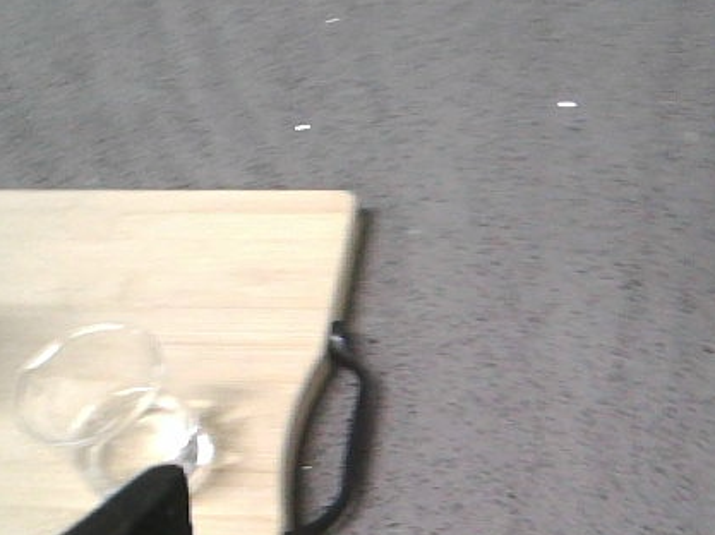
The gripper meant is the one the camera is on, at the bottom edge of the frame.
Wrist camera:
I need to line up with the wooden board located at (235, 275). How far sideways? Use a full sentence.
To line the gripper up with the wooden board located at (235, 275), it needs to move 10.5 centimetres to the left.
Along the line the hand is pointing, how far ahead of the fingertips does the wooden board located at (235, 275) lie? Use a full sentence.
The gripper's remaining advance to be level with the wooden board located at (235, 275) is 27.0 centimetres.
